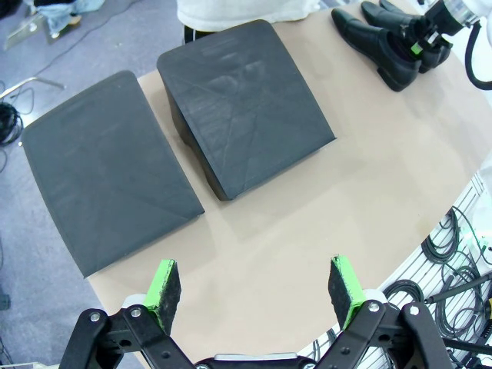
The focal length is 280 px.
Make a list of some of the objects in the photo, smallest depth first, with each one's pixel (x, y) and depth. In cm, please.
- black box: [110, 181], 36.4 cm
- black box: [239, 99], 41.4 cm
- black leather shoe: [396, 68], 51.3 cm
- coiled black cable: [410, 287], 60.3 cm
- coiled black cable: [430, 249], 63.3 cm
- coiled black cable: [468, 273], 63.8 cm

